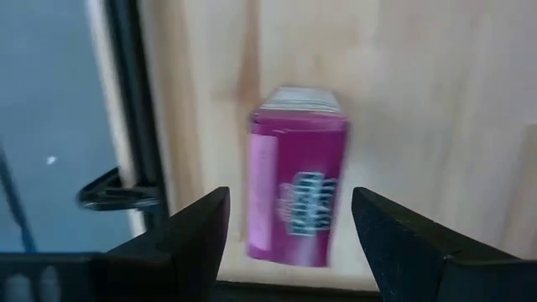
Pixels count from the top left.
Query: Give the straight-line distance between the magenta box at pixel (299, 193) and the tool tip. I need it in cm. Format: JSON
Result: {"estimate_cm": 0.4}
